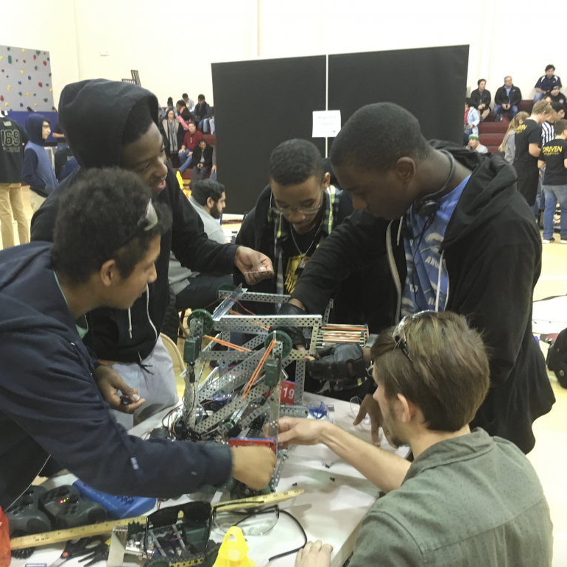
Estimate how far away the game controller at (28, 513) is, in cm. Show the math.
Opposite edges: (31, 485), (31, 534)
Real size: about 11.1 cm
Size in pixels = 534 - 485 = 49 px
Focal length: about 550 px
Distance = focal length * real size / size in pixels = 550 * 11.1 / 49 = 124.6 cm
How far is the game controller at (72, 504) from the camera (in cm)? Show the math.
Opposite edges: (39, 497), (107, 519)
Real size: about 16.3 cm
Size in pixels = sqrt((107 - 39)^2 + (519 - 497)^2) = 71 px
Distance = focal length * real size / size in pixels = 550 * 16.3 / 71 = 126.3 cm
